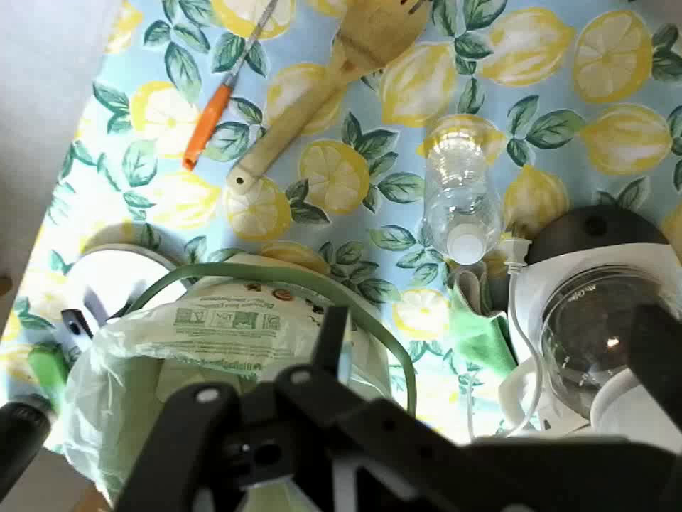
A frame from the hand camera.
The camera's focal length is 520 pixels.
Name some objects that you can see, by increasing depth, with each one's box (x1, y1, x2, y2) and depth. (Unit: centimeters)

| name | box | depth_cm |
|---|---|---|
| clear plastic bottle | [424, 133, 502, 265] | 37.5 |
| wooden spatula | [227, 0, 431, 194] | 47.6 |
| orange handled screwdriver | [183, 0, 278, 171] | 52.4 |
| green cloth | [449, 262, 516, 378] | 58.5 |
| white plate | [66, 244, 186, 334] | 59.2 |
| green sponge | [28, 343, 69, 414] | 66.0 |

